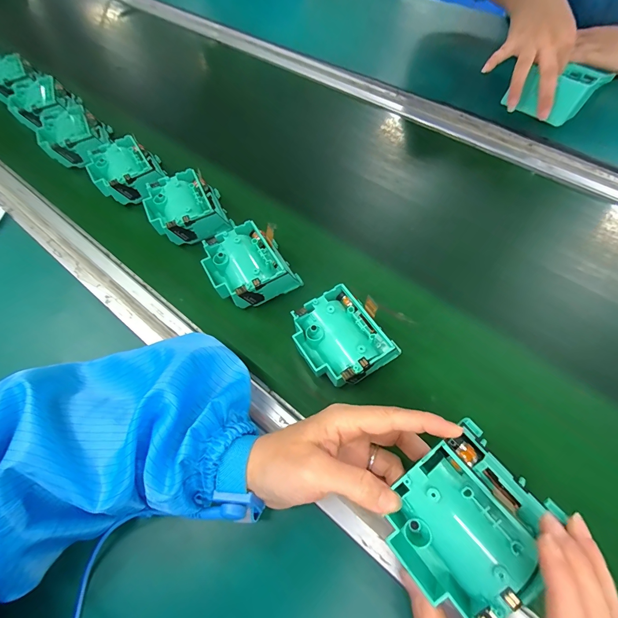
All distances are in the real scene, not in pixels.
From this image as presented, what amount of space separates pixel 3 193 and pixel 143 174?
221 millimetres

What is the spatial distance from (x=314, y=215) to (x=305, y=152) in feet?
0.72

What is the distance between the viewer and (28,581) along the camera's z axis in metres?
0.21

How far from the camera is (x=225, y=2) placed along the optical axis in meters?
0.86

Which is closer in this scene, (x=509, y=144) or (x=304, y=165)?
(x=509, y=144)

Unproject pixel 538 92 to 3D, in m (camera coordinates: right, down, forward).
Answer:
(0.271, -0.256, 0.401)

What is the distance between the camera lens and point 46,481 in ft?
0.64

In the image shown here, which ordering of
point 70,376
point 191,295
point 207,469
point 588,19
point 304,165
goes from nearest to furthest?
point 207,469
point 70,376
point 191,295
point 588,19
point 304,165

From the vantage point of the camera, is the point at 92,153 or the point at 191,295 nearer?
the point at 191,295

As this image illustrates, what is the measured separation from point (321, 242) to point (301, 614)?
1.07 metres

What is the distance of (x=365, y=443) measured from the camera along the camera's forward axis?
0.24 meters

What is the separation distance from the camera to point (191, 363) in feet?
0.81

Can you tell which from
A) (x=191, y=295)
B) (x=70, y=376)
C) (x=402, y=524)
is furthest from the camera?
(x=191, y=295)

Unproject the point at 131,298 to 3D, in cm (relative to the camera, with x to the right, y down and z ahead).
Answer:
(-18.2, -1.1, 34.6)

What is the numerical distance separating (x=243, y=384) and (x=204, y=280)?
0.14m

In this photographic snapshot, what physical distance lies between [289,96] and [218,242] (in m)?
0.80

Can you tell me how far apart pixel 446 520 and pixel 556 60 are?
49.6 cm

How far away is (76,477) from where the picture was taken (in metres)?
0.21

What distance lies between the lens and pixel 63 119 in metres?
0.47

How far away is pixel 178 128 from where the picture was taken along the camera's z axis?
113.9cm

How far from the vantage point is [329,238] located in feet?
4.11

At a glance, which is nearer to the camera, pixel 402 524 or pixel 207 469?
pixel 402 524

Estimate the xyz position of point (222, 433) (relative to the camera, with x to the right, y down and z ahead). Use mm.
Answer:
(-58, 83, 227)
